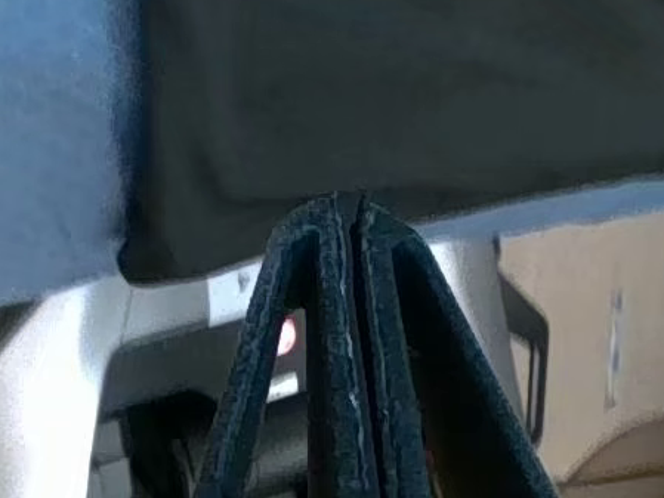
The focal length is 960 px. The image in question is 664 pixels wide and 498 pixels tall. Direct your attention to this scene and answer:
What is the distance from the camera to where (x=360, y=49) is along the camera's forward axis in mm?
262

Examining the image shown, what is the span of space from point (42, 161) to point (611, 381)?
1.078 m

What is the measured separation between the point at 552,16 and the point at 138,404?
490 millimetres

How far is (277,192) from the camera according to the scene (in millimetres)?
273

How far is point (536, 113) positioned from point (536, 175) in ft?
0.080

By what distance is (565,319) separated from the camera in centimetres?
116.4

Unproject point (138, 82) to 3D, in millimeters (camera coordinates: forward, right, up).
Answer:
(244, -50, 42)

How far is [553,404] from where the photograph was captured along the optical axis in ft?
3.877

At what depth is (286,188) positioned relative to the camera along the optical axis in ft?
0.897

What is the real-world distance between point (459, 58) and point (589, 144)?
0.073 meters

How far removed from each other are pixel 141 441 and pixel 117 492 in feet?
0.137

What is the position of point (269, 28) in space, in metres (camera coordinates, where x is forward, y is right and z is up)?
(0.244, -0.016, 0.055)

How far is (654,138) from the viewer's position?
35.1cm

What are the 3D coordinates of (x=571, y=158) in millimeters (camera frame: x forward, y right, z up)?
(334, 81, 30)

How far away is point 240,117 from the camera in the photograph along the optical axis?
0.252 m

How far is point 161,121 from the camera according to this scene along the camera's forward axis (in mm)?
244

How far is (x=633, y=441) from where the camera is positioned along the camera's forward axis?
1261 millimetres
